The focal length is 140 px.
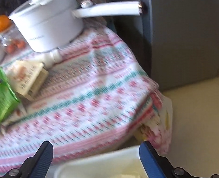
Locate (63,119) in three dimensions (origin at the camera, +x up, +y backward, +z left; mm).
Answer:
(-60, -274, 92)

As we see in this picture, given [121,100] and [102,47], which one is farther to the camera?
[102,47]

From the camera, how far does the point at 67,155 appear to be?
0.775 ft

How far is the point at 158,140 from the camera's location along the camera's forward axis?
335 mm

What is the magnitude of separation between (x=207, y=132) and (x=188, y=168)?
0.177 m

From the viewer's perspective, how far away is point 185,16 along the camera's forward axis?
34.2cm

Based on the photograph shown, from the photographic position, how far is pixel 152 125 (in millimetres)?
309

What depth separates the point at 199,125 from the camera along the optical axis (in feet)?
1.665

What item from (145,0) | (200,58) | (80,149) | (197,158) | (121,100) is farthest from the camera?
(200,58)

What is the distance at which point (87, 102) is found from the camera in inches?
11.33

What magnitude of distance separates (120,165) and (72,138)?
14.6cm

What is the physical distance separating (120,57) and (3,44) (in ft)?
1.706

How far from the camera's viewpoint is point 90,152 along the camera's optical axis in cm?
24.4

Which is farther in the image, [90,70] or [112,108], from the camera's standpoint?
[90,70]

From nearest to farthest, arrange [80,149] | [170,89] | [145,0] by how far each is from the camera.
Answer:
[80,149]
[145,0]
[170,89]

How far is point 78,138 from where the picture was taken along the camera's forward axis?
0.792 ft

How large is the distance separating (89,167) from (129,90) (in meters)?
0.187

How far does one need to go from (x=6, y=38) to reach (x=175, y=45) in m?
0.653

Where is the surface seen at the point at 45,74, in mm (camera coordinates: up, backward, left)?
(41, -351, 168)

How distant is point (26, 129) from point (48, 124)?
6.2cm

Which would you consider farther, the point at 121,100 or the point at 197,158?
the point at 197,158

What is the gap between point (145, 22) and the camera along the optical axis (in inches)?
15.97

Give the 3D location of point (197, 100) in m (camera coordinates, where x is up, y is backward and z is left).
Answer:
(-0.040, -0.583, -0.412)
